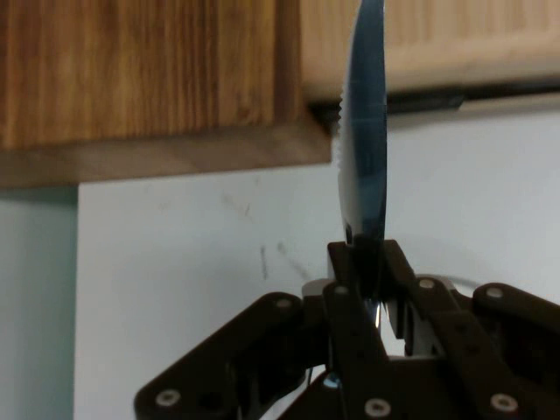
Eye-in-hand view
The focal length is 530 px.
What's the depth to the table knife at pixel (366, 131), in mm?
167

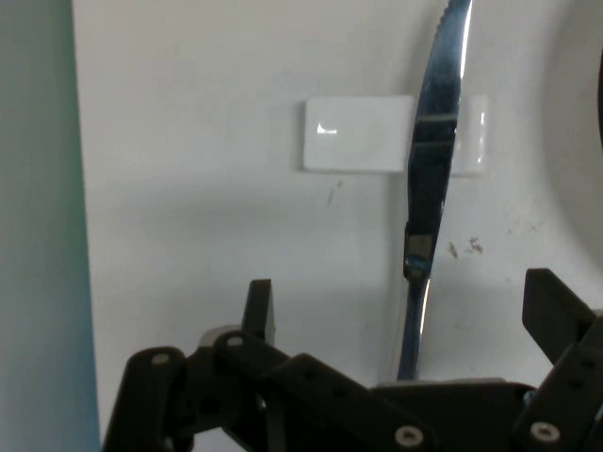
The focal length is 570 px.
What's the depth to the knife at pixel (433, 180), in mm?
239

